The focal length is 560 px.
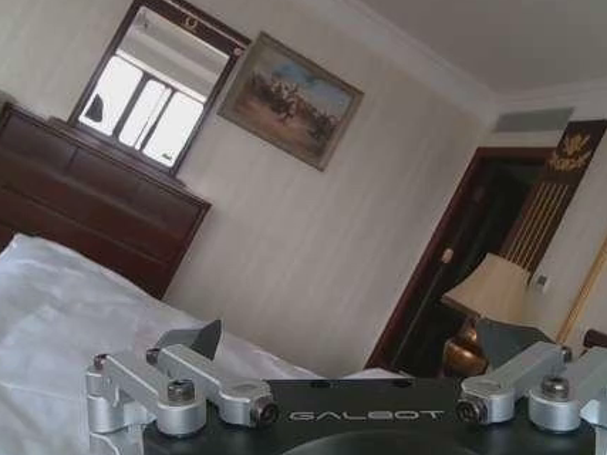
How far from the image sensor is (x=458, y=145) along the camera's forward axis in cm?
396.7

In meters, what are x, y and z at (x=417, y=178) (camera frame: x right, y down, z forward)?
(0.801, -0.347, 3.921)

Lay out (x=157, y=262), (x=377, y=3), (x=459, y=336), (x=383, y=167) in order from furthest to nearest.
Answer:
(x=383, y=167) > (x=377, y=3) > (x=157, y=262) > (x=459, y=336)

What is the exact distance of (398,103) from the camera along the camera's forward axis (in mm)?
3809

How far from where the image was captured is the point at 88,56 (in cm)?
328.1

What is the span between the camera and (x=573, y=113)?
10.441 ft

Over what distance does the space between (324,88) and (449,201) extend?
121.3 cm

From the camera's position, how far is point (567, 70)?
312.3cm

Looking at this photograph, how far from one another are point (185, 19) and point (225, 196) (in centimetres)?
110.6

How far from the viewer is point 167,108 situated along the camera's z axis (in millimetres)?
3396

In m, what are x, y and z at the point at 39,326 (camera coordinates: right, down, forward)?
(-0.501, 0.187, 1.084)

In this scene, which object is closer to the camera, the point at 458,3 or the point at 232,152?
the point at 458,3

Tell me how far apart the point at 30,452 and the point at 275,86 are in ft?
10.203

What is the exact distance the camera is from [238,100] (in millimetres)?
3526

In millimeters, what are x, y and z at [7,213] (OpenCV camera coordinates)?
(-1489, -70, 2857)

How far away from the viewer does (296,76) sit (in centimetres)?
359.9

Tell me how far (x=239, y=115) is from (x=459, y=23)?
1446 millimetres

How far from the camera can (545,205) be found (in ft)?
9.910

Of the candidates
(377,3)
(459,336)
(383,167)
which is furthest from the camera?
(383,167)

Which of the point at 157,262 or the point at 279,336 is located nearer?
the point at 157,262

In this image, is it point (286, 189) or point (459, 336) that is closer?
point (459, 336)

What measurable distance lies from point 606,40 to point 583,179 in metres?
0.702

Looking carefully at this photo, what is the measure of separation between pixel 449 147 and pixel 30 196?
2.688 metres
